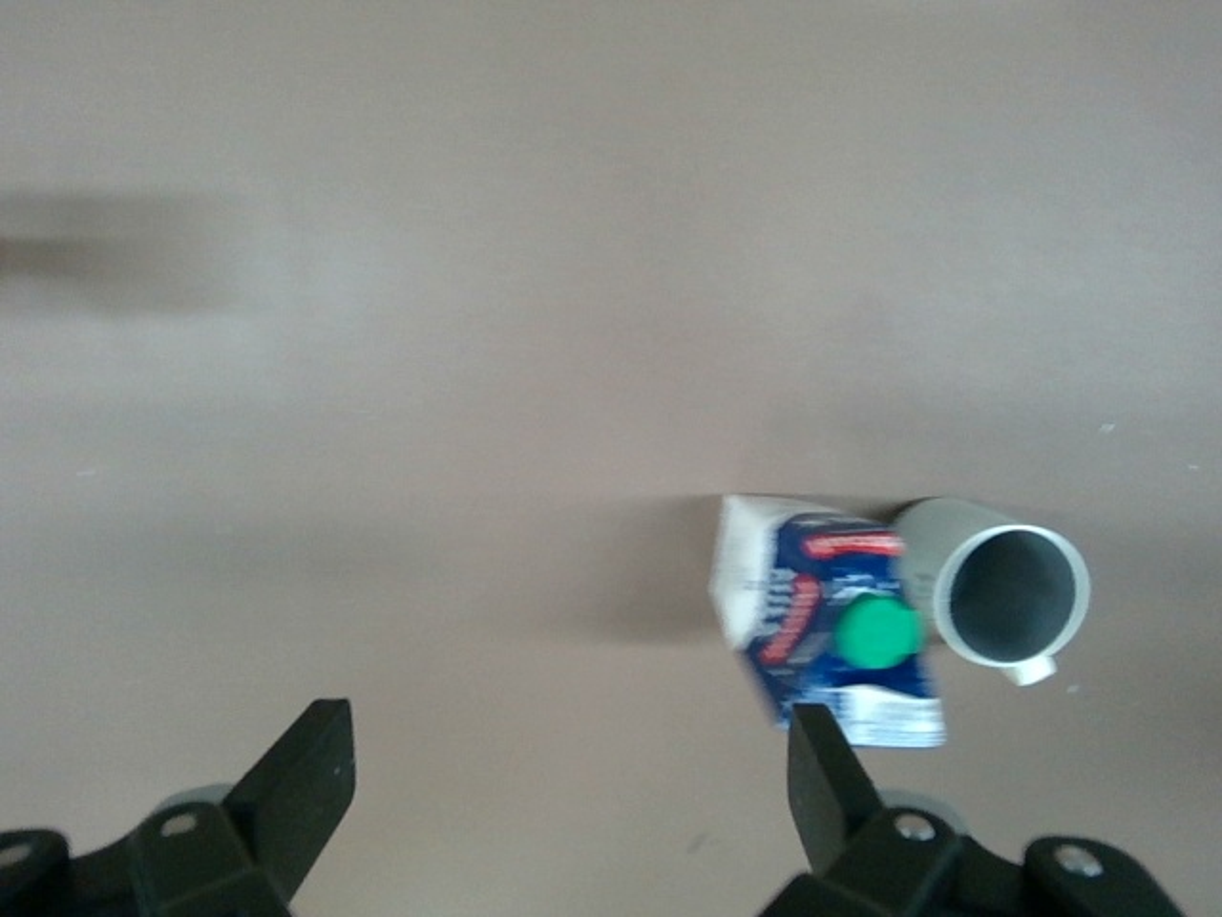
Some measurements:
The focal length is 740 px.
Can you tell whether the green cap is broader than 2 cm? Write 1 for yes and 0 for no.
1

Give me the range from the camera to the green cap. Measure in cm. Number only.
31

